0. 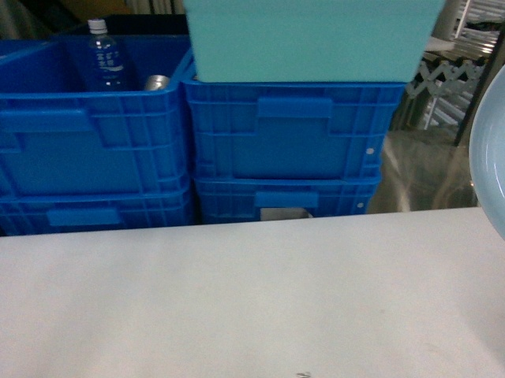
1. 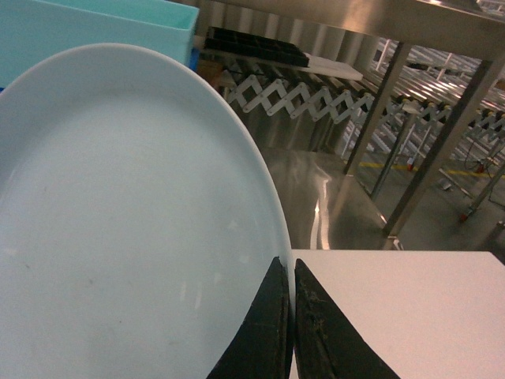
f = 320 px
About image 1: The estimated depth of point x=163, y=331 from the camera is 11.8 centimetres.
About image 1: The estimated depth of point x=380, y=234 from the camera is 109.1 centimetres.
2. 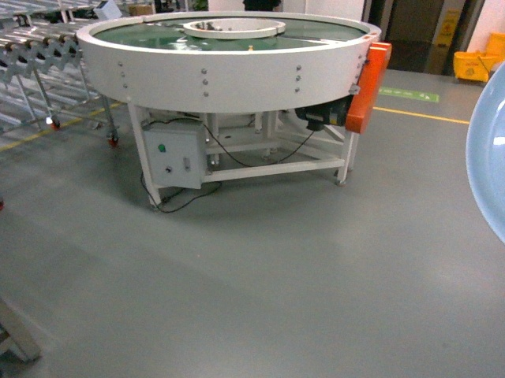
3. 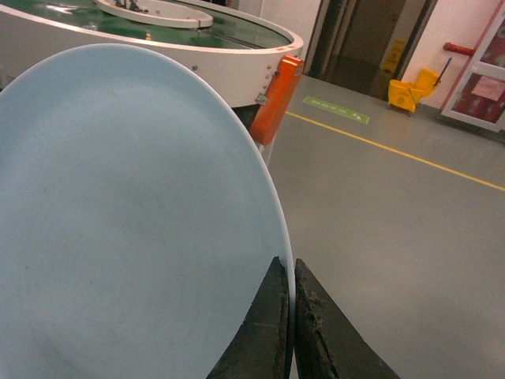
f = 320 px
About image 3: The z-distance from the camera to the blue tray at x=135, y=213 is 13.2 centimetres.
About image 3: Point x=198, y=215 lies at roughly 12.0 centimetres from the camera.
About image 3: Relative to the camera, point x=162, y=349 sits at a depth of 12.1 centimetres.
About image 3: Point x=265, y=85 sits 143.8 centimetres from the camera.
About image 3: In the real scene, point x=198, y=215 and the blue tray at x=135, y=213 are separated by 3.1 centimetres, point to point.
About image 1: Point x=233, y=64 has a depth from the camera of 134.8 centimetres.
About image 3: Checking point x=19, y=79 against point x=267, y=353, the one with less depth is point x=267, y=353.
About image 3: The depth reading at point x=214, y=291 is 11.4 centimetres.
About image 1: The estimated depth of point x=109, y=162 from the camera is 13.4 centimetres.
